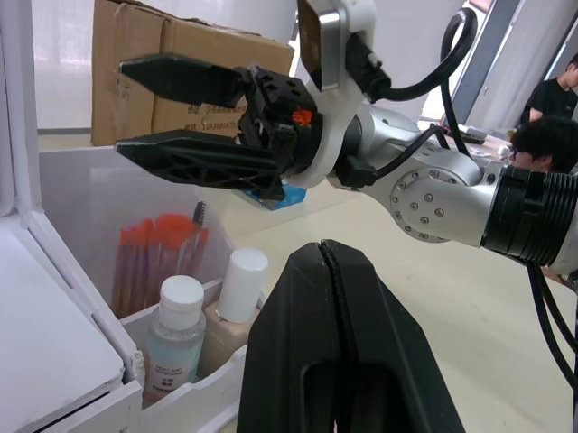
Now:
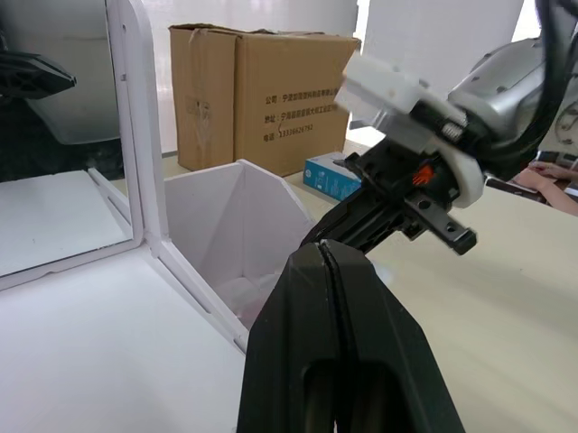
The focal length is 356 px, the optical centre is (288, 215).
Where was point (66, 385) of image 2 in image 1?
out of view
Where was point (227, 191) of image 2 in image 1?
[127, 173]
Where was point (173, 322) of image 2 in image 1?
[29, 295]
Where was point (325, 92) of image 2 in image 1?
hidden
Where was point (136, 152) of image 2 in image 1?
[9, 113]
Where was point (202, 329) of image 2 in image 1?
[60, 304]
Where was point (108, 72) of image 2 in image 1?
out of view
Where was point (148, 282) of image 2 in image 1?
[9, 253]
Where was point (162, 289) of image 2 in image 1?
[24, 261]
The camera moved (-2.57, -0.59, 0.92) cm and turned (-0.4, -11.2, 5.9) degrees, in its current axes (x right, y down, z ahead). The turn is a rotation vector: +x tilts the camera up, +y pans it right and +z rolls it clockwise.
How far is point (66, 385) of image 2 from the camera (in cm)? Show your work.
Match in image 1: out of view, so can't triangulate
Estimated depth ≈ 13.7 cm
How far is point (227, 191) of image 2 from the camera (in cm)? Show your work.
Match in image 1: (127, 173)
Lens distortion: small
With the camera's turn undone = (127, 173) rotated by (0.4, 11.2, -5.9) degrees = (201, 186)
Shift in x = 201 − 227 = -26 px
Pixels from centre = 201 − 288 = -87 px
Depth = (focal length × move right − pixels from centre × move ahead) ÷ shift = (356 × (-2.57) − (-87) × 0.92) ÷ (-26) = (-914.92 − (-80.04)) ÷ (-26) = -834.88 ÷ (-26) = 32.1 cm
